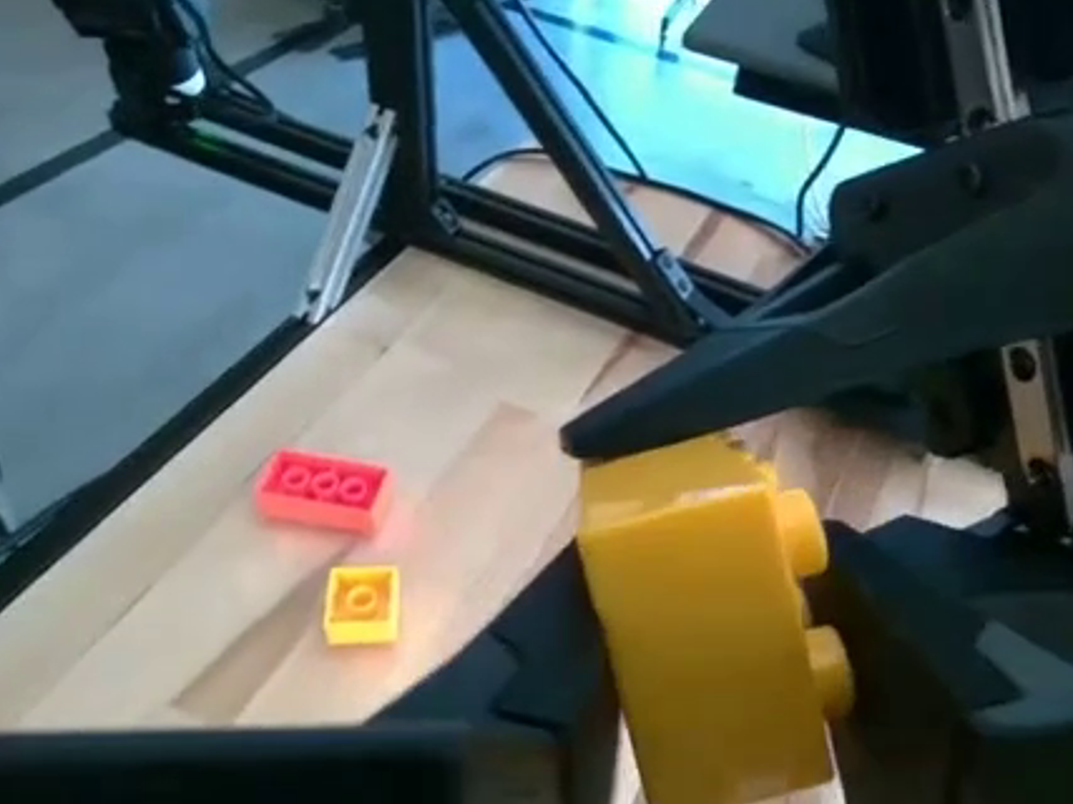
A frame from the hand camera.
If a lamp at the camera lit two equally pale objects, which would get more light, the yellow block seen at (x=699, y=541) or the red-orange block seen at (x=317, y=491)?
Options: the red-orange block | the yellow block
the yellow block
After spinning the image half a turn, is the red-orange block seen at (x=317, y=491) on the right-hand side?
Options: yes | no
yes
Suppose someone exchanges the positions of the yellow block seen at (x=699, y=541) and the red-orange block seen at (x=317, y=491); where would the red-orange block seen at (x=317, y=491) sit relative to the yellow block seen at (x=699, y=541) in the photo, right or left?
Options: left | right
right
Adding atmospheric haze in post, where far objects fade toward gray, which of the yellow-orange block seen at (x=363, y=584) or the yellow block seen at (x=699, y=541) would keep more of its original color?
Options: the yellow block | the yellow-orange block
the yellow block
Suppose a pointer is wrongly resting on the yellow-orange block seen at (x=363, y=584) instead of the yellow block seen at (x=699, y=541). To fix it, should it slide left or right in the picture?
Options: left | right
right
